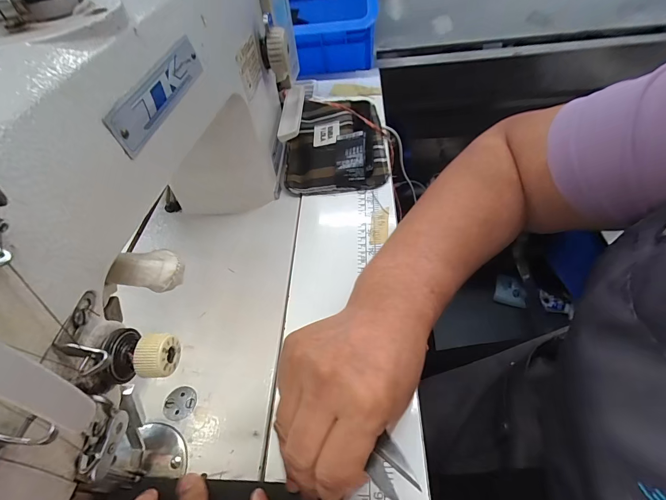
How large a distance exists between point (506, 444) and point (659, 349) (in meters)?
0.185

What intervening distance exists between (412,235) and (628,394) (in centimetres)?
15.7

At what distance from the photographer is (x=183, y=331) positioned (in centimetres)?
30.2

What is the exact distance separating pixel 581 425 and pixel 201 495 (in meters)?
0.239

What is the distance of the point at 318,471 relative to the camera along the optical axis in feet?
0.588

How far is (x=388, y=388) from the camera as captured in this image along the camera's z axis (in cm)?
18.3

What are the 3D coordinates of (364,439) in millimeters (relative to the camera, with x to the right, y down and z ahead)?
(16, 95, 173)

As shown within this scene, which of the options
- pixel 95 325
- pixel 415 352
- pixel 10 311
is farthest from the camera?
pixel 415 352

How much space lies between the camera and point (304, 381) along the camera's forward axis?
188 millimetres

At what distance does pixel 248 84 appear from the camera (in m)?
0.323

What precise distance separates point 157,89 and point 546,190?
292 mm

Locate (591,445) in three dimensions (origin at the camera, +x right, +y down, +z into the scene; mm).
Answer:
(151, 114, 201)

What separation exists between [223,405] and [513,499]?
259mm

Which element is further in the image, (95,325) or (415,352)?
(415,352)

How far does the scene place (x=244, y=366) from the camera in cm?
27.8

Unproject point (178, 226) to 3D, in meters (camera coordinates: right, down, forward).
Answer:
(-0.174, -0.027, 0.390)

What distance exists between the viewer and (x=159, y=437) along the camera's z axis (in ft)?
0.815

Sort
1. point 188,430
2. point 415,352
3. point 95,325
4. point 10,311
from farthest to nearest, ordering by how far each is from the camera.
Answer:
1. point 188,430
2. point 415,352
3. point 95,325
4. point 10,311

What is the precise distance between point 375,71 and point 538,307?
0.891 meters

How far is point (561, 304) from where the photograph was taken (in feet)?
3.492

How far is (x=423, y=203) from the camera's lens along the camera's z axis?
30.2 centimetres

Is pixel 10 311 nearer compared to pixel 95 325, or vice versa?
pixel 10 311
